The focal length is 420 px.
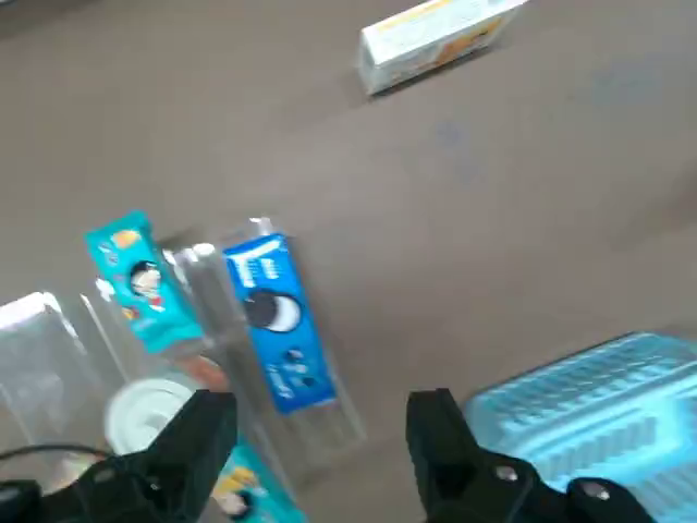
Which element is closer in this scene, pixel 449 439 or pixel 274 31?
pixel 449 439

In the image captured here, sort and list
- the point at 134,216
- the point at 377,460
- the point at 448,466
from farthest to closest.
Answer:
the point at 377,460
the point at 134,216
the point at 448,466

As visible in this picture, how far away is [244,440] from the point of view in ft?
1.361

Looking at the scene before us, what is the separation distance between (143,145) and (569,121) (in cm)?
50.0

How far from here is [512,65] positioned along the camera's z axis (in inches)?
19.40

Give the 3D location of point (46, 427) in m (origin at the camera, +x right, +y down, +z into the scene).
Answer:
(-0.361, 0.191, 0.494)

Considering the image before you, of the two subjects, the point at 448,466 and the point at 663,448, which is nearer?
the point at 448,466

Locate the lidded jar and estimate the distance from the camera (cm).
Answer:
(148, 412), 32.7 cm

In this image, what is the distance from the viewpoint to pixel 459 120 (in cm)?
49.4

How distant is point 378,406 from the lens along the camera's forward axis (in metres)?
0.515

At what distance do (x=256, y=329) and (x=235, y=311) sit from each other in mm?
91

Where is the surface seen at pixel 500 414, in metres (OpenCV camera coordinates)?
(0.154, 0.154, 0.436)

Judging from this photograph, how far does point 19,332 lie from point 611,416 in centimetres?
61.6

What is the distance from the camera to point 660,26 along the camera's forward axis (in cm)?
49.8

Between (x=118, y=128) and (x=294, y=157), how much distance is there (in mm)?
202

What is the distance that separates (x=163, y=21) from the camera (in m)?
0.469

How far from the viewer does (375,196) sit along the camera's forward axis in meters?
0.496

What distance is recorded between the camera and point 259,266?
412mm
